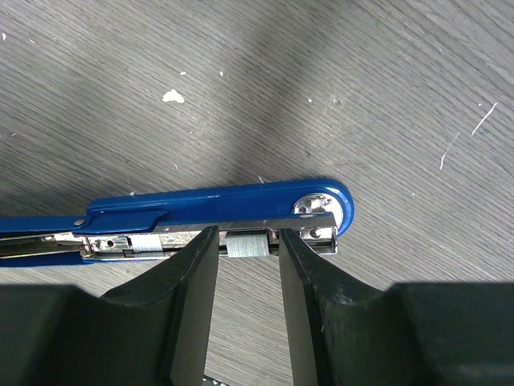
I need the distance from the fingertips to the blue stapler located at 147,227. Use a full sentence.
The distance separating the blue stapler located at 147,227 from the fingertips is 0.054 m.
